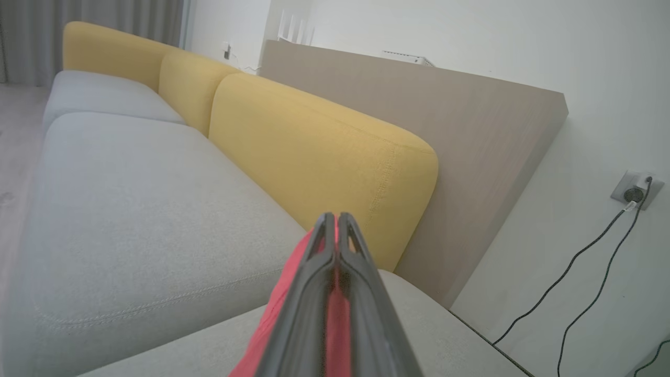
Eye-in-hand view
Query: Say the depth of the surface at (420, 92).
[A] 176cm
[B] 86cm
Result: [B]
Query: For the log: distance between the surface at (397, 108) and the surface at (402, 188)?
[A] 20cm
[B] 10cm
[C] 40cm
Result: [C]
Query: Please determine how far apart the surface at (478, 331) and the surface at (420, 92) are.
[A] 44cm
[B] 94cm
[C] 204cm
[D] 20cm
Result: [B]
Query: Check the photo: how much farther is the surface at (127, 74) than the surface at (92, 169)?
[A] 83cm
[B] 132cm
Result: [B]
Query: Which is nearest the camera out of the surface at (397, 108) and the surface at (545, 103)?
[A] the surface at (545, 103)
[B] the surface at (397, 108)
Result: [A]
